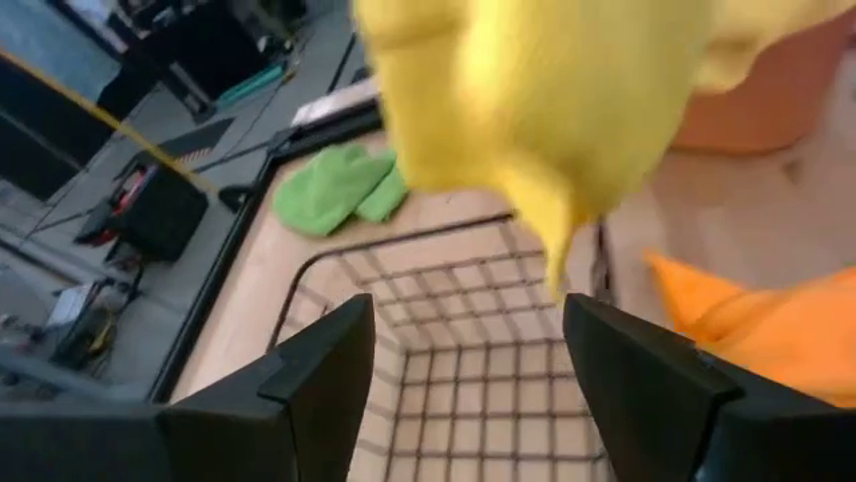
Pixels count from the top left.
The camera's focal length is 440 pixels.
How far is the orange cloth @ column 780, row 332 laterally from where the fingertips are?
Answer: That's 174 millimetres right.
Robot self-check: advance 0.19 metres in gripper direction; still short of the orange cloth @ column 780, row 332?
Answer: Nope.
